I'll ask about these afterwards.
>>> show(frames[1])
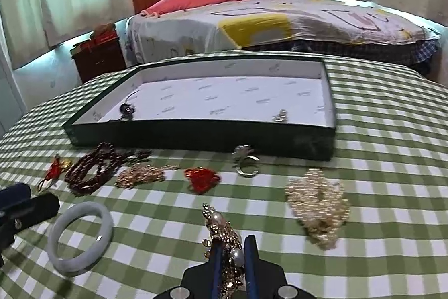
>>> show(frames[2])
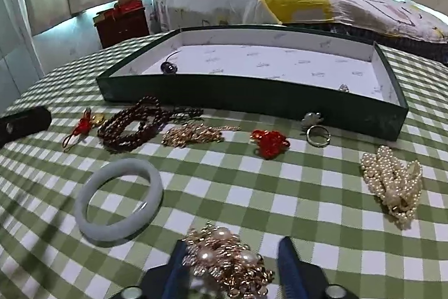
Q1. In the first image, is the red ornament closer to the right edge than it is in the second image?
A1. No.

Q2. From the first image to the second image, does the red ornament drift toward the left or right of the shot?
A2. Right.

